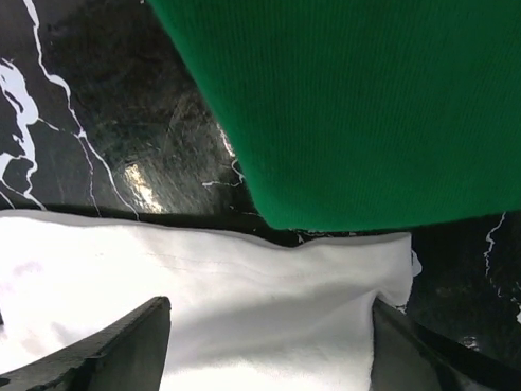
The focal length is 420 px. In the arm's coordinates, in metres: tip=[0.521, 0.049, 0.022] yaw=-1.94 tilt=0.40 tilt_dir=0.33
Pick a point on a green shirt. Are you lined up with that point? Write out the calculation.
Green shirt: at (374, 111)
Spot straight below the gripper: (266, 301)
Offset right in the image ≈ 0.032 m
Offset up in the image ≈ 0.079 m
Image right, in the arm's axes = (cos(yaw), sin(yaw)) = (cos(-1.94), sin(-1.94)) = (-0.361, -0.933)
Image up, in the arm's axes = (-sin(yaw), cos(yaw)) = (0.933, -0.361)
Move = offset right * image right + offset up * image up = 0.032 * (-0.361, -0.933) + 0.079 * (0.933, -0.361) = (0.062, -0.058) m
New position = tip + move = (0.521, 0.049) + (0.062, -0.058) = (0.583, -0.009) m
Length of the move = sqrt(0.062^2 + (-0.058)^2) = 0.085 m
Lined up (within 0.02 m)? 0.085 >= 0.02, so no
